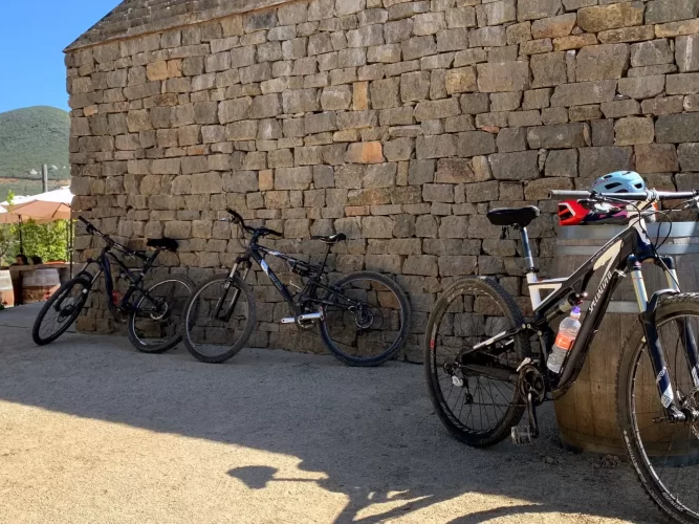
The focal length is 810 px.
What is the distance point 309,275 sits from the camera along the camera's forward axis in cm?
629

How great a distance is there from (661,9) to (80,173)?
560 centimetres

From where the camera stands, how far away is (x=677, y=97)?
15.8 feet

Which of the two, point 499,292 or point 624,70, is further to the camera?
point 624,70

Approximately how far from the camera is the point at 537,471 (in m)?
3.54

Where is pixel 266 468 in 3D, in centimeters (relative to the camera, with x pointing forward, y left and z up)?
(372, 38, -95)

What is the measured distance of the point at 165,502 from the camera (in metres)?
3.34

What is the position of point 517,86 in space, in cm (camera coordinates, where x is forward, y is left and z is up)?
(539, -112, 117)

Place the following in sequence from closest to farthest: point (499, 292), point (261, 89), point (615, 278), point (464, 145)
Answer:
point (615, 278)
point (499, 292)
point (464, 145)
point (261, 89)

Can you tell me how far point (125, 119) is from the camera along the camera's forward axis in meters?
7.66

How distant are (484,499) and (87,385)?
343 centimetres

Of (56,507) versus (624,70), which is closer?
(56,507)

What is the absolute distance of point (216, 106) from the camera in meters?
7.04

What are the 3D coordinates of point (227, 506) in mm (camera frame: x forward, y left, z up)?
(3262, 490, -987)

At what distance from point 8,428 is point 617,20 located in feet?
14.3

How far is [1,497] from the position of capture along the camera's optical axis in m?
3.49

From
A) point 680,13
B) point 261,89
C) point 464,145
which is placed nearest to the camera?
point 680,13

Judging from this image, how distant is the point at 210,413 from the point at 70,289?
11.0ft

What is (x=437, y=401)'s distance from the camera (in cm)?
413

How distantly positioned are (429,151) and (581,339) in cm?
282

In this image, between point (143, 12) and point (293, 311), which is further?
point (143, 12)

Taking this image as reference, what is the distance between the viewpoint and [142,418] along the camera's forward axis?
473 centimetres

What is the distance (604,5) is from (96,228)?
4.97 meters
